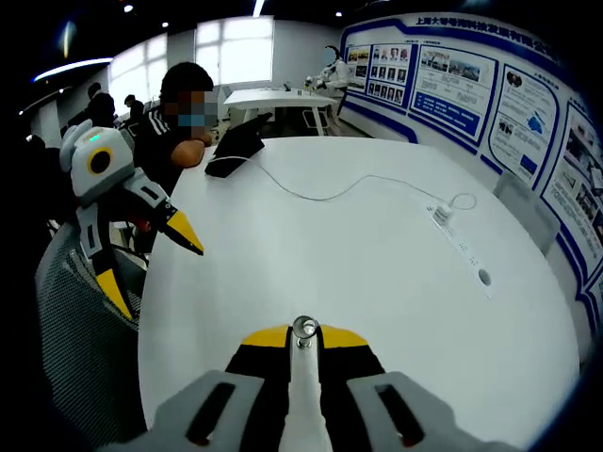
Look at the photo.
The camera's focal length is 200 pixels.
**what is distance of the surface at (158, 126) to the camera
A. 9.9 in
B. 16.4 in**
B

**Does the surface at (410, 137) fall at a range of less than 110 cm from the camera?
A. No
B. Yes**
A

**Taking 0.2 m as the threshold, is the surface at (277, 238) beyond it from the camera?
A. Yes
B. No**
A

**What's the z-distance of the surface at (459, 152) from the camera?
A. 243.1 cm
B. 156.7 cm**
B

